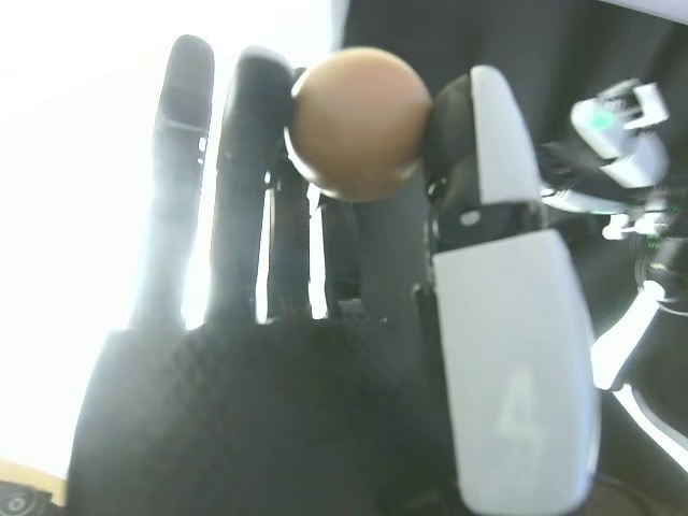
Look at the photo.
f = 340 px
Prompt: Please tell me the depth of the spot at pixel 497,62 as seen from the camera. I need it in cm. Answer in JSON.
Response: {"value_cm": 59.4}

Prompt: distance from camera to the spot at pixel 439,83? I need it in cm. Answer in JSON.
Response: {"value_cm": 61.7}

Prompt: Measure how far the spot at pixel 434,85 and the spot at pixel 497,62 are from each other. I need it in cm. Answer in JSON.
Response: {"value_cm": 11.4}

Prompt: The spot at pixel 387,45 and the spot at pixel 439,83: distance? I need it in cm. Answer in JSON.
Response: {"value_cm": 11.4}

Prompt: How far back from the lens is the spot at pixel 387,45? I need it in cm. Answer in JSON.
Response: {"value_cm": 59.8}

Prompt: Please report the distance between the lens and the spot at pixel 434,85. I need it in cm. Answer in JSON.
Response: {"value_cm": 62.0}

